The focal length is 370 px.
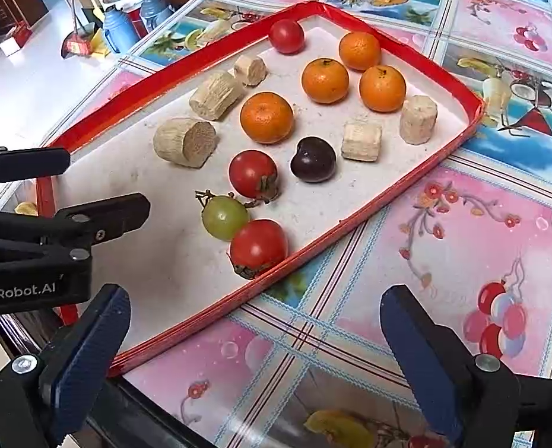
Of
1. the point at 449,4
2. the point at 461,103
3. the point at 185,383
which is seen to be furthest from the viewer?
the point at 449,4

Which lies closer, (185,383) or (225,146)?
(185,383)

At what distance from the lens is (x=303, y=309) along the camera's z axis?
0.195 m

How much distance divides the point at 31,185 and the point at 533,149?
41.5cm

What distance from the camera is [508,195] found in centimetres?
20.6

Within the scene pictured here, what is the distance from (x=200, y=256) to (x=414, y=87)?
0.674 ft

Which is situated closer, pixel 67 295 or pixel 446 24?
pixel 67 295

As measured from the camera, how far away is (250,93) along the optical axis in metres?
0.284

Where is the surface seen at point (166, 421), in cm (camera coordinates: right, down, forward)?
(-5.7, 10.9, 17.2)

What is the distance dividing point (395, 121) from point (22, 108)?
2294 millimetres

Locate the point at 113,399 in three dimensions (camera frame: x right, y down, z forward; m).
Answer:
(-0.092, 0.104, 0.179)

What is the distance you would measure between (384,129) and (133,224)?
177 mm

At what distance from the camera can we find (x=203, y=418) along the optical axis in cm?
17.2

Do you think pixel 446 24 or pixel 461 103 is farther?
pixel 446 24

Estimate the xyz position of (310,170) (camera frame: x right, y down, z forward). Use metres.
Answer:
(0.021, -0.032, 0.217)

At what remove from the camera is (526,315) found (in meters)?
0.168

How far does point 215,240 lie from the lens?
22.3 cm

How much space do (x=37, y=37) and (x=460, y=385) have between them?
345.5 centimetres

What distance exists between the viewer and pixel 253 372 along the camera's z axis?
18.1cm

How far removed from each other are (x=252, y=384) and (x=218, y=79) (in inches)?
8.42

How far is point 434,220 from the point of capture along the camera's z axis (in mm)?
208

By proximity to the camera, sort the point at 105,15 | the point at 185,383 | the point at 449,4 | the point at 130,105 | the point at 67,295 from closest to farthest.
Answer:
the point at 67,295, the point at 185,383, the point at 130,105, the point at 449,4, the point at 105,15

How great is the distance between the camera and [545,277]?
0.175 m
